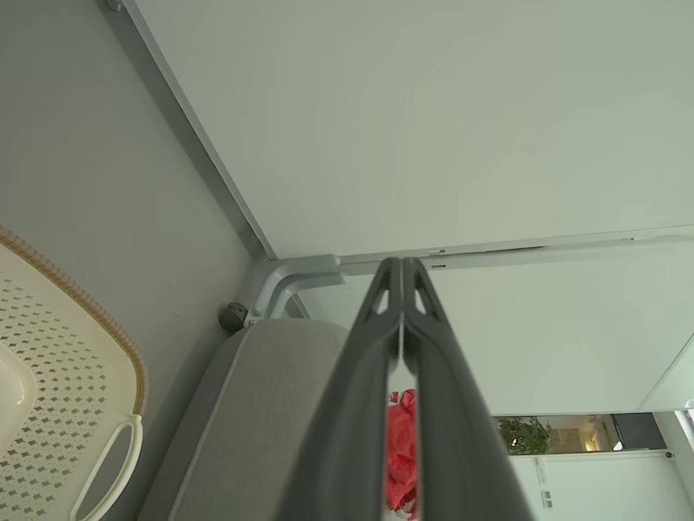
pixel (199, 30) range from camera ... 0.56 m.
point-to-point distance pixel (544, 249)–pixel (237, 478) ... 0.73 m.
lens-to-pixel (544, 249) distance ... 0.76 m.
